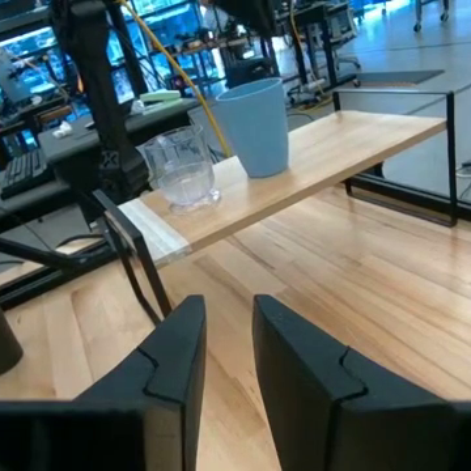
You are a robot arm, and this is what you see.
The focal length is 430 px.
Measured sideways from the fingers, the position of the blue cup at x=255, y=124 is 2.3 in to the right.
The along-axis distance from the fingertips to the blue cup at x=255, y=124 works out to 15.9 in.
